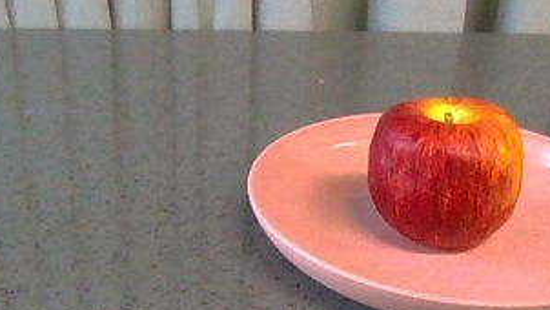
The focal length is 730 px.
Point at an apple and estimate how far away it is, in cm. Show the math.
Position in the image: (445, 163)
Edges: (368, 173), (521, 173)
Apparent span = 521 - 368 = 153 px
Actual span ≈ 6.7 cm
Depth = focal length * actual span / apparent span = 730 * 6.7 / 153 = 32.0 cm
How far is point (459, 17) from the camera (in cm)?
71.6
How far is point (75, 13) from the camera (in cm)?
71.2
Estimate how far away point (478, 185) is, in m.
0.314
